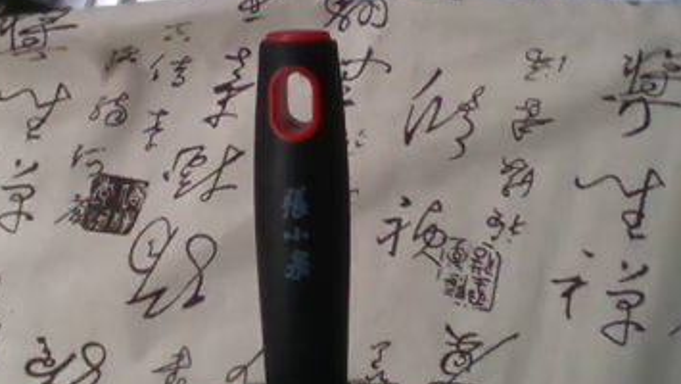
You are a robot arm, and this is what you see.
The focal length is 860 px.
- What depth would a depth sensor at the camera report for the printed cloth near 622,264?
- Approximately 41.3 centimetres
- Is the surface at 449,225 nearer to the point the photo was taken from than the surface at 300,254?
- No
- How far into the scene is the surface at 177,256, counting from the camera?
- Approximately 42.2 centimetres
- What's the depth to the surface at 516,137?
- Approximately 42.1 centimetres
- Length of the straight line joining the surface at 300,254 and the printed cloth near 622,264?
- Approximately 30.1 centimetres
